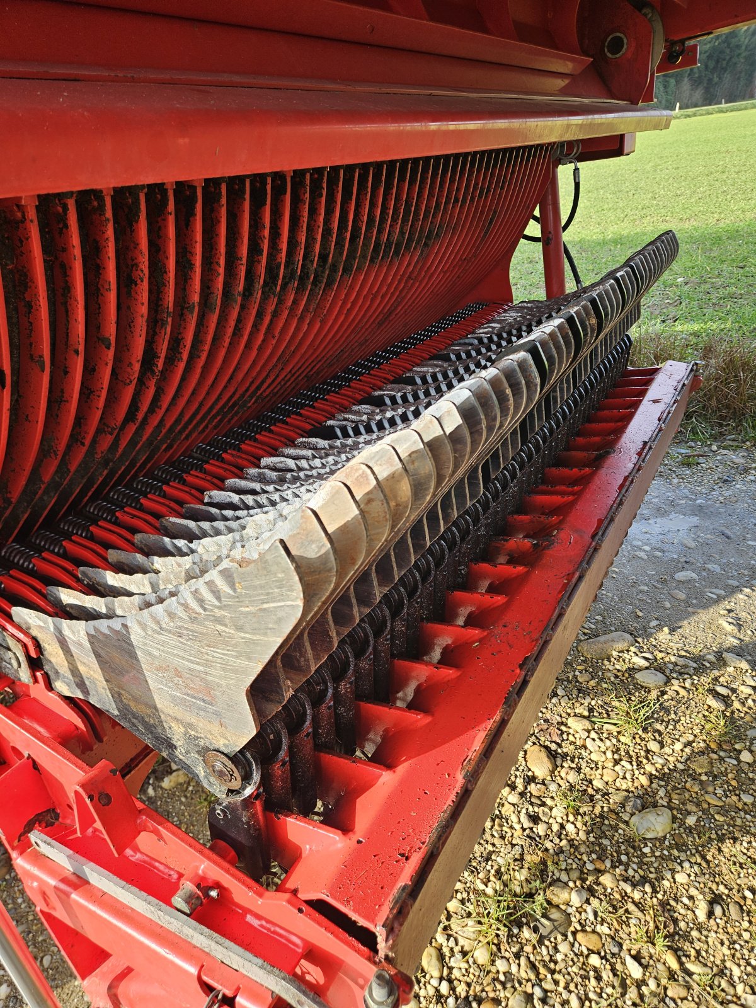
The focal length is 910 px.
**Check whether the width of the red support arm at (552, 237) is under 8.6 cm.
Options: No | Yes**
Yes

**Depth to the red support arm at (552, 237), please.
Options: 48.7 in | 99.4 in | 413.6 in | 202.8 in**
99.4 in

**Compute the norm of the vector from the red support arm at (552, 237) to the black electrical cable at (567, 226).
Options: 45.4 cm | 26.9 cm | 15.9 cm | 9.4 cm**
15.9 cm

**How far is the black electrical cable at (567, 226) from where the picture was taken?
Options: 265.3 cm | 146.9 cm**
265.3 cm

